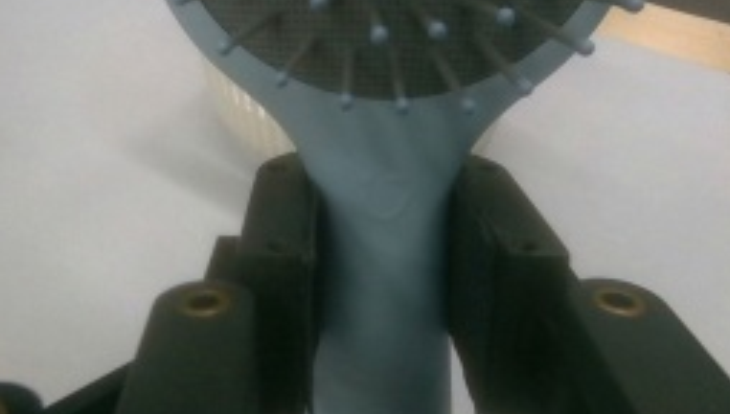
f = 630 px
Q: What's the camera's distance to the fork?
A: I can't answer that: there isn't a fork in the photo.
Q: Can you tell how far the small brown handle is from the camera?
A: I can't answer that: there isn't a small brown handle in the photo.
